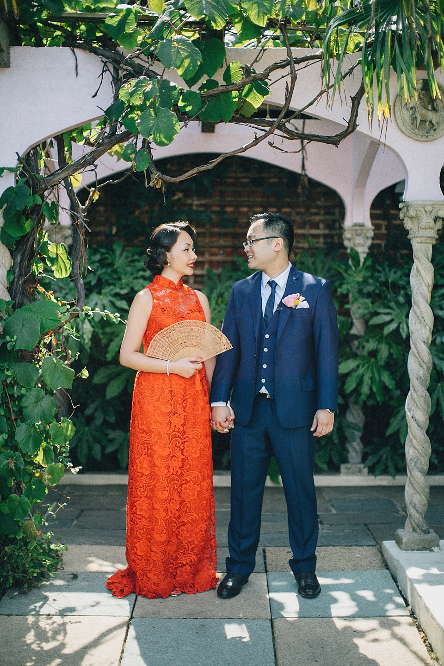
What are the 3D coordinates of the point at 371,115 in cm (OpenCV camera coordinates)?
(79, -115, 319)

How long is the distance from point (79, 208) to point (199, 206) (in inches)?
115

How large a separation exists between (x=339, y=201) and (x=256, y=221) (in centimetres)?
329

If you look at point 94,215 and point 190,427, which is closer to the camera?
point 190,427

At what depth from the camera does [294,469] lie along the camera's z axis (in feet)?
10.4

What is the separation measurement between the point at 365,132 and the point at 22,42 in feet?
6.84

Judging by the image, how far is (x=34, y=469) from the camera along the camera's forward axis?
3254 mm

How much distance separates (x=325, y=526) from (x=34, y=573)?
2.17m

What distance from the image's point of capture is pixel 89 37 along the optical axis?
3.34 m

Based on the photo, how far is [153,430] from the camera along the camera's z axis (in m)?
3.17

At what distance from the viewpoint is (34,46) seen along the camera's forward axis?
132 inches

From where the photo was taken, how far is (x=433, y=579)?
314 cm

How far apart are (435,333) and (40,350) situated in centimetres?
336

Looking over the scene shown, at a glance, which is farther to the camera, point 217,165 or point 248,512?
point 217,165

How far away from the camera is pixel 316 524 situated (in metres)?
3.27

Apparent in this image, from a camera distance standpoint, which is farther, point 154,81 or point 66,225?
point 66,225

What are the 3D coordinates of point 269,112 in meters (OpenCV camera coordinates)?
(0.43, -1.97, 5.36)

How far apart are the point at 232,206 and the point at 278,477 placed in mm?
2816

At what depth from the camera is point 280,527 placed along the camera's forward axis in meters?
4.50

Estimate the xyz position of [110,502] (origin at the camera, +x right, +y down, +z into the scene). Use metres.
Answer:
(-0.96, 1.46, 5.17)

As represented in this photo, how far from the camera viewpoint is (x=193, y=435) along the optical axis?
10.6ft
